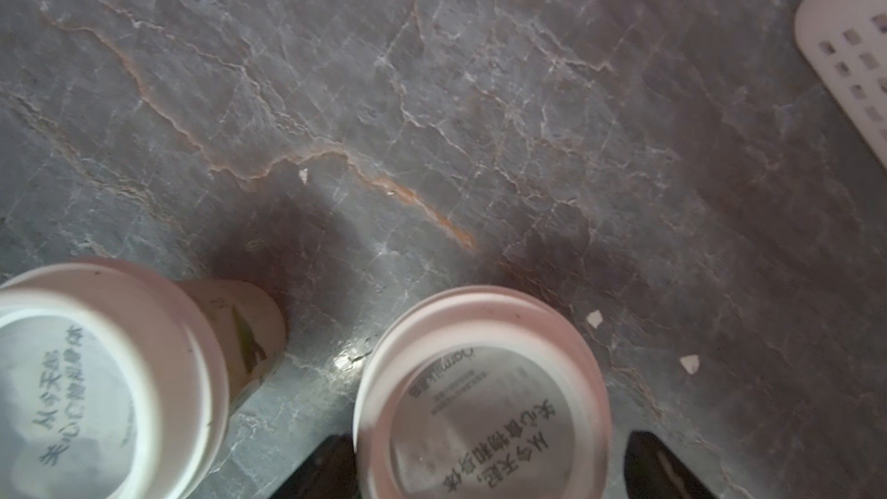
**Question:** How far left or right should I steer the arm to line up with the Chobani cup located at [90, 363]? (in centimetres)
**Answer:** 10.9 left

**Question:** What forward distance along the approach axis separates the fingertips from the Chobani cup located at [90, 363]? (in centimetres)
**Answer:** 1.7

